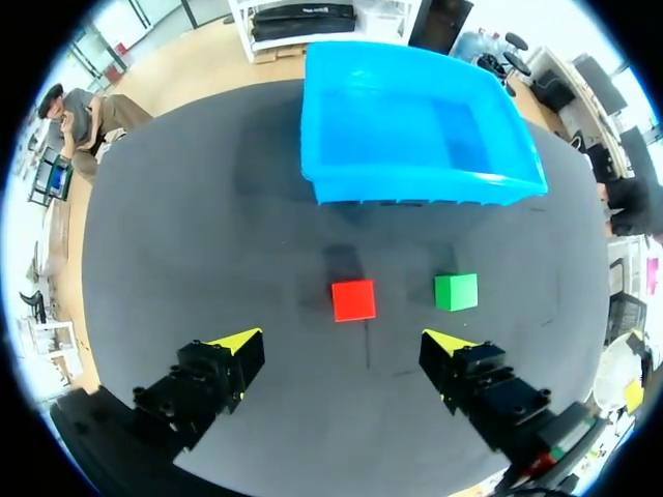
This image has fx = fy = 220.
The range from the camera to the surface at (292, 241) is nineteen centimetres.
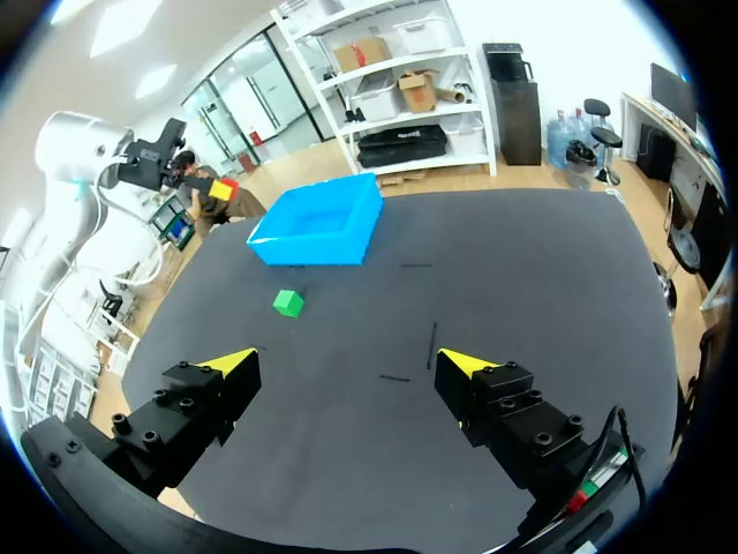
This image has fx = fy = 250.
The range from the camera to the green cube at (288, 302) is thirty-five centimetres.
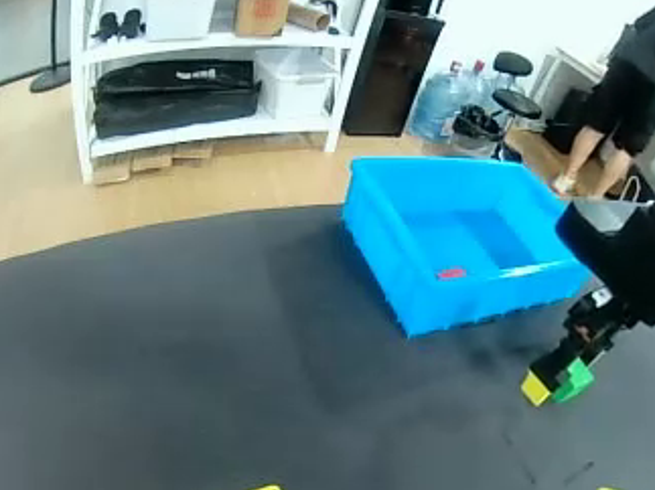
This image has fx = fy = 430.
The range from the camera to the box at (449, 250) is forty-three centimetres.
